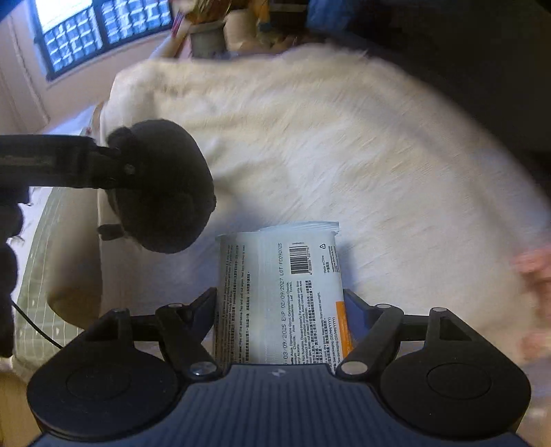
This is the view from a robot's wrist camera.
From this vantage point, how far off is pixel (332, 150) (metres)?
0.236 meters
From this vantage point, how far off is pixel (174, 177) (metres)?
0.132 meters
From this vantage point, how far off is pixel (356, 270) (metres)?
0.185 meters
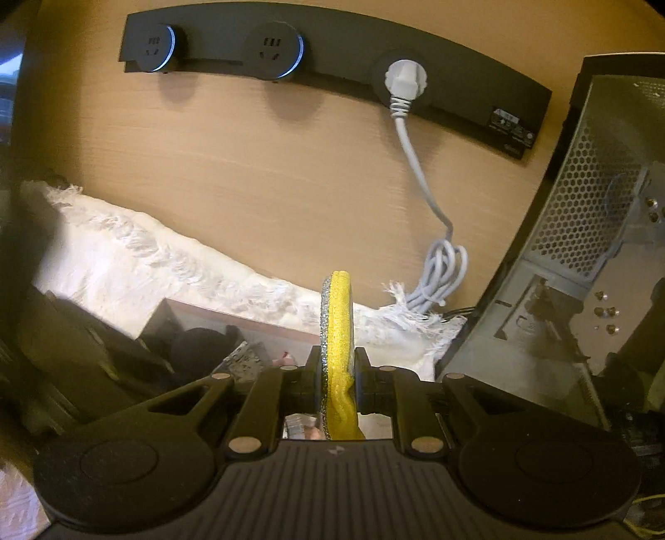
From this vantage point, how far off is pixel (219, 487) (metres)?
0.044 meters
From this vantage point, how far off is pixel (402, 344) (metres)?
0.376 meters
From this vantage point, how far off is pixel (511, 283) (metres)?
0.262 meters
